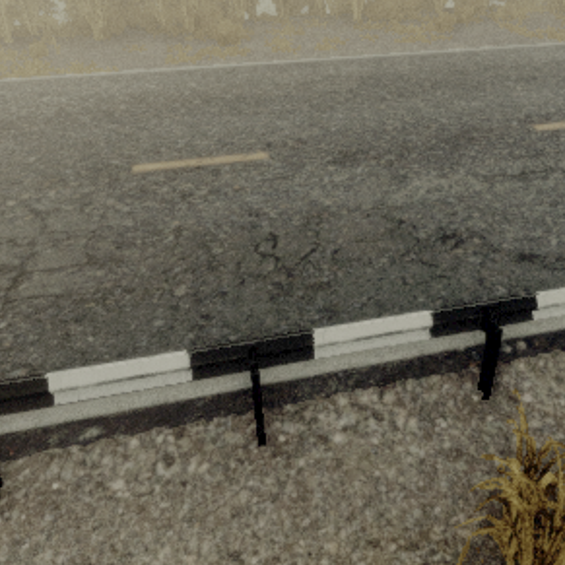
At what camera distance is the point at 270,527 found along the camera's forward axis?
5143mm

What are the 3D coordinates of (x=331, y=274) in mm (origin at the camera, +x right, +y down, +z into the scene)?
(550, -119, 6785)

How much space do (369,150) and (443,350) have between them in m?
3.56

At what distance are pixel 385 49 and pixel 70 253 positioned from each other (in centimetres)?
784

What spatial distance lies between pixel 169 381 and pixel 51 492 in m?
1.19

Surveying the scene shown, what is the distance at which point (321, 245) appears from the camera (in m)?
7.12

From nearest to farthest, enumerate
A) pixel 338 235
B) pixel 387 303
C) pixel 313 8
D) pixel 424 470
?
pixel 424 470
pixel 387 303
pixel 338 235
pixel 313 8

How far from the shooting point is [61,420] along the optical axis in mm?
5815

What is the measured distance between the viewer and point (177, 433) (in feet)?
18.9

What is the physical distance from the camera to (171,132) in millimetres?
9161

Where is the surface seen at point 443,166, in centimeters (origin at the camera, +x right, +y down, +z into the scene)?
(221, -160, 815)

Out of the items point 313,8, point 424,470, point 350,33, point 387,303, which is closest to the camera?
point 424,470

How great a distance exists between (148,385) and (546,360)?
3621mm

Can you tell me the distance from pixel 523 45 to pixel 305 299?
8.55 meters

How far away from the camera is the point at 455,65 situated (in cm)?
1086

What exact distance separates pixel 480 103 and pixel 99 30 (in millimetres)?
8023

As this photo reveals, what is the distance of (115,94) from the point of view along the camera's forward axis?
1034 centimetres

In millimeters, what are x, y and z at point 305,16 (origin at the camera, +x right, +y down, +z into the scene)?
(530, -6276, 13857)

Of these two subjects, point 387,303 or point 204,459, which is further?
point 387,303

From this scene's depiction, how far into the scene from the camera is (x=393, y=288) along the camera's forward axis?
6.59 meters

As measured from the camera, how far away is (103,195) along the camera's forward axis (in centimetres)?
803

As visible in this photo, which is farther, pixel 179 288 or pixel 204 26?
pixel 204 26

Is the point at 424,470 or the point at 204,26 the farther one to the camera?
the point at 204,26
